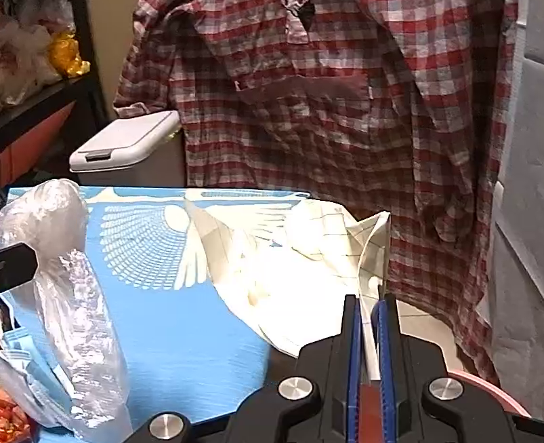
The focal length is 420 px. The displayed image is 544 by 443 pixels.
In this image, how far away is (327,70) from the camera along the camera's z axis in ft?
2.140

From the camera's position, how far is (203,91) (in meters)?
0.882

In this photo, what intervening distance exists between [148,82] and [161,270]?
1.850 ft

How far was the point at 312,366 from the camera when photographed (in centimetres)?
9.2

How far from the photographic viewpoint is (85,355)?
0.499 feet

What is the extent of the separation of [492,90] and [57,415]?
1.855 feet

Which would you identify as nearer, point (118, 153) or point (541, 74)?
point (541, 74)

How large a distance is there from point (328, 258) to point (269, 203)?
0.404m

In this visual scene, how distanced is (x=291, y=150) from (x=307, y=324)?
29.39 inches

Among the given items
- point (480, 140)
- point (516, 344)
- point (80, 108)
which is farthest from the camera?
point (80, 108)

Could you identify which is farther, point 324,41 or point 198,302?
point 324,41

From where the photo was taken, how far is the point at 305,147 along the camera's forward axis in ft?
2.633

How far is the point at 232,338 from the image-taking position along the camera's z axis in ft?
1.181

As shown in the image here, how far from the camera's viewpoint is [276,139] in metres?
0.840

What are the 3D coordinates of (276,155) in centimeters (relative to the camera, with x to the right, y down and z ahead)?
(0.8, -14.0, 88.9)

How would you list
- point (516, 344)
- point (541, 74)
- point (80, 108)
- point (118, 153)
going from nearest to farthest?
point (541, 74) → point (516, 344) → point (118, 153) → point (80, 108)

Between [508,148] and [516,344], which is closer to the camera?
[516,344]

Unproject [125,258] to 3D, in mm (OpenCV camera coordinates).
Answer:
(-186, 47, 501)

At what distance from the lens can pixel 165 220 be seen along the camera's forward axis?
0.546m

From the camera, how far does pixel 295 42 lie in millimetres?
681

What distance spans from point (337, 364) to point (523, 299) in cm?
34.9

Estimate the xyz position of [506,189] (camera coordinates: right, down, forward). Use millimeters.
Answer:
(253, -34, 401)

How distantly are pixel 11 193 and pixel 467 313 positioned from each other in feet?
2.531
